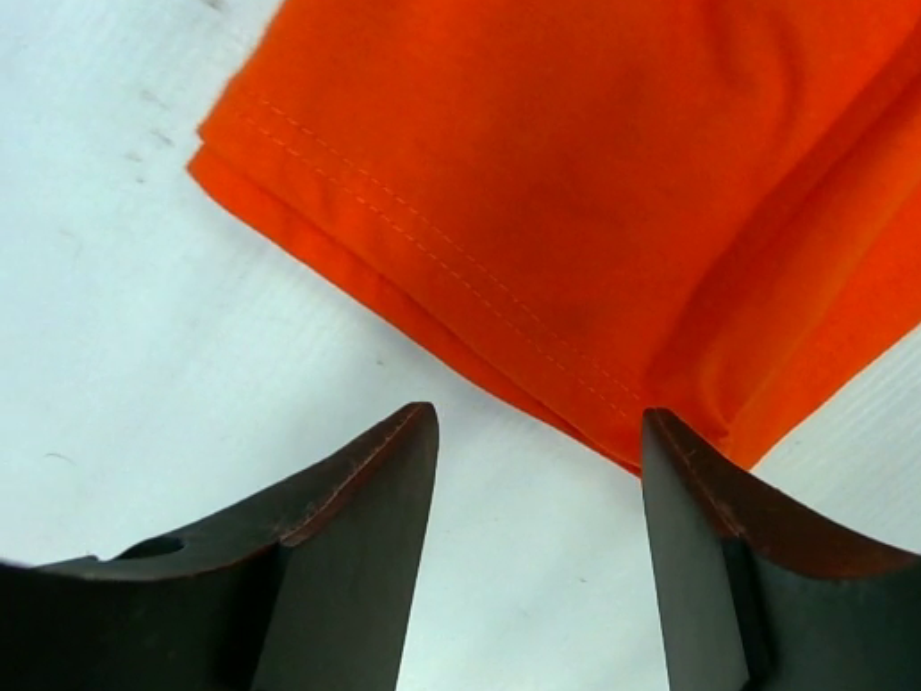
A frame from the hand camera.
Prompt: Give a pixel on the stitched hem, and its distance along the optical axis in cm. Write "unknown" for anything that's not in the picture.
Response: (448, 259), 18.5 cm

